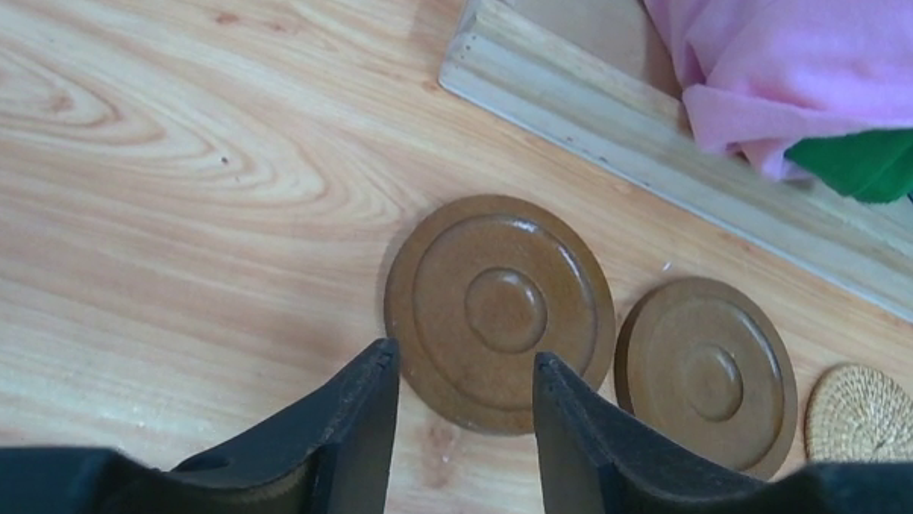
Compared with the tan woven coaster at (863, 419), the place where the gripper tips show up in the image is higher.
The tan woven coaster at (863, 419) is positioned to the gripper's right.
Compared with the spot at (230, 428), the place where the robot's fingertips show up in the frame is higher.
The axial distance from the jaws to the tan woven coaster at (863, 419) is 8.1 cm.
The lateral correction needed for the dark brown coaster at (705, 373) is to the right.
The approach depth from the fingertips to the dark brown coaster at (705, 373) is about 8.1 cm.
